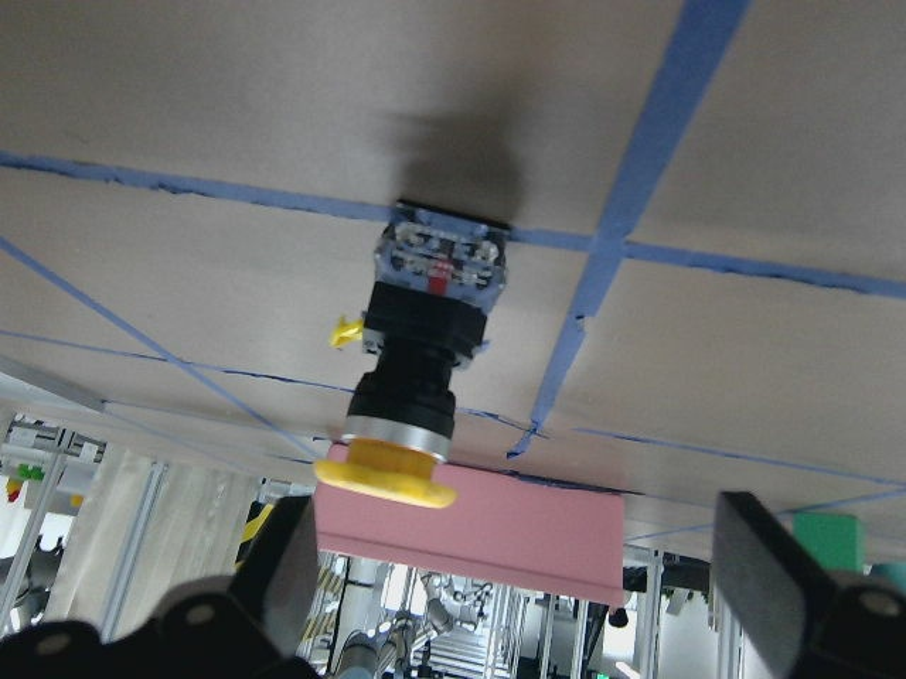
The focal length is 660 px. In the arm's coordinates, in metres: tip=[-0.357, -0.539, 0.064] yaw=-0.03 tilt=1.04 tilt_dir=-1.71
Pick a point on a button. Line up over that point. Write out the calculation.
Button: at (419, 375)
Going straight down, the gripper lands at: (552, 229)
Offset right in the picture ≈ -0.029 m
Offset up in the picture ≈ -0.005 m
Picture right, in the arm's axes = (cos(yaw), sin(yaw)) = (cos(-0.03), sin(-0.03)) = (1.000, -0.030)
Picture up, in the arm's axes = (-sin(yaw), cos(yaw)) = (0.030, 1.000)
Move = offset right × picture right + offset up × picture up = -0.029 × (1.000, -0.030) + (-0.005) × (0.030, 1.000) = (-0.029, -0.004) m
New position = tip + move = (-0.357, -0.539) + (-0.029, -0.004) = (-0.386, -0.543) m
Length of the move = √((-0.029)² + (-0.004)²) = 0.029 m
Lined up to begin with (within 0.02 m)? 0.029 ≥ 0.02, so no
